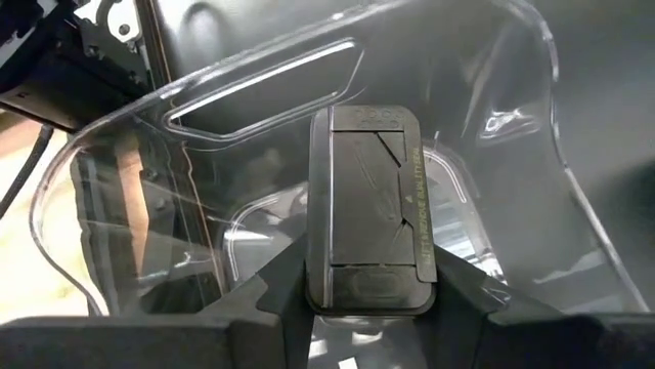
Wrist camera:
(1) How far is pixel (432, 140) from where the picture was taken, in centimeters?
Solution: 20.4 cm
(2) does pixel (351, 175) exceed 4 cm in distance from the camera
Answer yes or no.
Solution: yes
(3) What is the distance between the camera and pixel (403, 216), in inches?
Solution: 3.2 in
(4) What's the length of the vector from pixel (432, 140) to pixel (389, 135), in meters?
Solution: 0.124 m
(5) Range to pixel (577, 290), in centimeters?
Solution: 16.9 cm
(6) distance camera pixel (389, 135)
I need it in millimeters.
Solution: 90 mm
